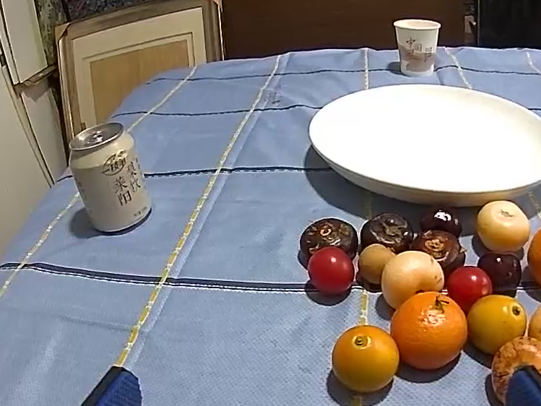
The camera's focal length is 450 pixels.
Within the frame, could more equal-width items be lined up side by side to the left of the small orange @ (430, 331) than to its right?
Answer: yes
Would the white plate @ (402, 141) appear on the left or right if this photo were shown mirrored?
Answer: left
Suppose the image is cut in two down the middle and only the right piece is saved. Is the white plate @ (402, 141) in the saved piece?
Answer: yes
